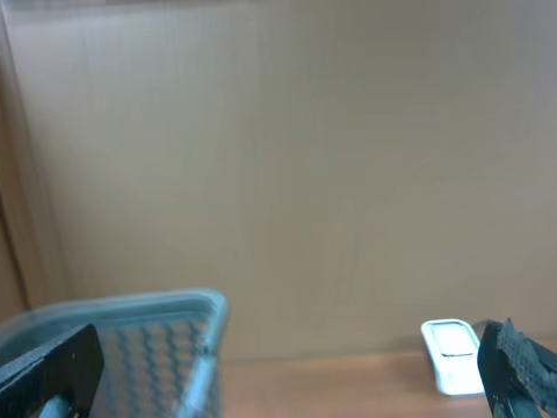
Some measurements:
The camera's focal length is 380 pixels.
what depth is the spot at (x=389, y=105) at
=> 73.2 cm
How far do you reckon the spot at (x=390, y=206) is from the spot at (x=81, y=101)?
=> 66.6 cm
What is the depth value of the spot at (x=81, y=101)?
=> 77.7 cm
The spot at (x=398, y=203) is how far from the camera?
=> 76.6 cm
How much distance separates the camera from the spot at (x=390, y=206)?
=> 76.9 cm
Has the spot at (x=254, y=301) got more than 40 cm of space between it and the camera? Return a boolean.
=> true
